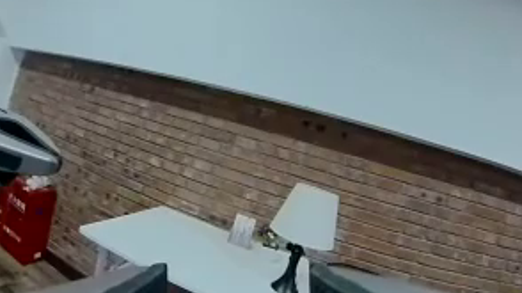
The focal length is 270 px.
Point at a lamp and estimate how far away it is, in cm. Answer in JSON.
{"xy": [304, 219], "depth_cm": 77.8}
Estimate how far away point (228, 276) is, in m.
0.83
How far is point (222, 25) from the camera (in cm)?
131.1
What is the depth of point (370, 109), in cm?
109.4
